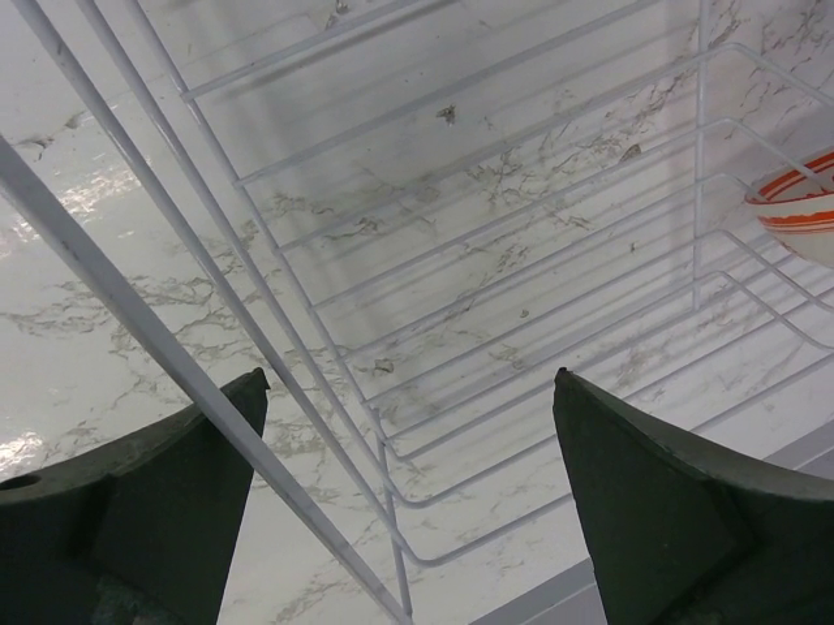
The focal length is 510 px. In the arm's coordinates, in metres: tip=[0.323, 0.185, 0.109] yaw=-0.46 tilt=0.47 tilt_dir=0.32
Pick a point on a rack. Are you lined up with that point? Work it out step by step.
Rack: pixel (438, 396)
Where the gripper would land: (335, 256)
Offset right in the picture ≈ 0.052 m
Offset up in the picture ≈ -0.097 m
Picture right, in the arm's axes = (cos(yaw), sin(yaw)) = (cos(-0.46), sin(-0.46)) = (0.896, -0.444)
Picture up, in the arm's axes = (-sin(yaw), cos(yaw)) = (0.444, 0.896)
Move = offset right × picture right + offset up × picture up = 0.052 × (0.896, -0.444) + (-0.097) × (0.444, 0.896) = (0.004, -0.110) m
Target = tip + move = (0.323, 0.185) + (0.004, -0.110) = (0.327, 0.075) m
Length of the move = √(0.004² + (-0.110)²) = 0.110 m
Lined up (within 0.02 m)? 0.110 ≥ 0.02, so no
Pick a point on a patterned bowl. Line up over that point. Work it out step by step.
Patterned bowl: pixel (795, 211)
Where the gripper would land: (335, 256)
Offset right in the picture ≈ 0.166 m
Offset up in the picture ≈ 0.027 m
Picture right, in the arm's axes = (cos(yaw), sin(yaw)) = (cos(-0.46), sin(-0.46)) = (0.896, -0.444)
Picture up, in the arm's axes = (-sin(yaw), cos(yaw)) = (0.444, 0.896)
Move = offset right × picture right + offset up × picture up = 0.166 × (0.896, -0.444) + 0.027 × (0.444, 0.896) = (0.161, -0.050) m
Target = tip + move = (0.323, 0.185) + (0.161, -0.050) = (0.484, 0.135) m
Length of the move = √(0.161² + (-0.050)²) = 0.169 m
Lined up to begin with (within 0.02 m)? 0.169 ≥ 0.02, so no
